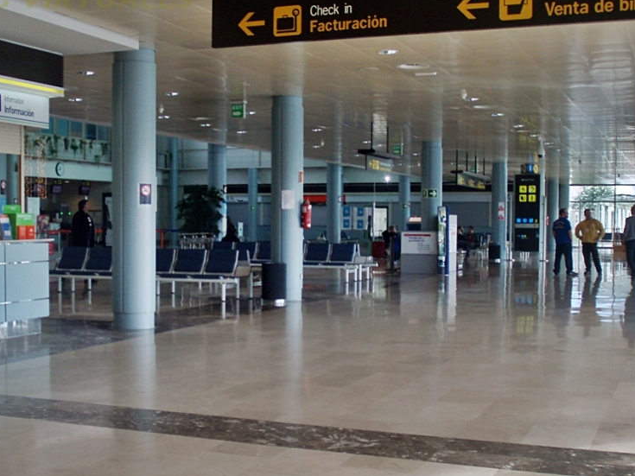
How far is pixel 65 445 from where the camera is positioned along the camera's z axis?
5.27 m

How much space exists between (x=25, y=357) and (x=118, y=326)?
7.84 feet

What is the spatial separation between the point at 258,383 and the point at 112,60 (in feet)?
20.0

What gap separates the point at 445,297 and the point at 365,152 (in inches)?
213

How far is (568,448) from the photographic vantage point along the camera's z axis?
5.34 m

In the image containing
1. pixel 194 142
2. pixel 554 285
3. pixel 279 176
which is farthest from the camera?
pixel 194 142

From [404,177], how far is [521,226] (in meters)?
13.4

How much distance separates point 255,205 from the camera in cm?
4442

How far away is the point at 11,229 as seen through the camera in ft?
33.7

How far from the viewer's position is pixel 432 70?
1287 centimetres

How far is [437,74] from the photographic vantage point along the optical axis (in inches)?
522

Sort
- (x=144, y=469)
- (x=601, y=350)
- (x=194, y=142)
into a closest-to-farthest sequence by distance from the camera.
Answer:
(x=144, y=469) → (x=601, y=350) → (x=194, y=142)

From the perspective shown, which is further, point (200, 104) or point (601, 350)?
point (200, 104)

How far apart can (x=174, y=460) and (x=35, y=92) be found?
694 cm

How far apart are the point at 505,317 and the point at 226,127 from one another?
10401mm

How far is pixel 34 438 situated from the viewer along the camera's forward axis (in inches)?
214

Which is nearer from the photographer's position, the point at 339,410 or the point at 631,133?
the point at 339,410

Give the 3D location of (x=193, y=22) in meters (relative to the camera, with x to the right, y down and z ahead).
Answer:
(-1.43, -2.48, 9.64)

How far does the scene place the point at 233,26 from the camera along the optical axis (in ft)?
18.7

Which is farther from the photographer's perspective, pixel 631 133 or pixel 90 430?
pixel 631 133

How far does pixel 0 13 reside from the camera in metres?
8.64

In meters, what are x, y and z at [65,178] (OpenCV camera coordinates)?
(-10.91, -2.58, 35.97)

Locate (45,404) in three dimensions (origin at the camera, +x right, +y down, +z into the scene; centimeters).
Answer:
(-212, 130, 646)
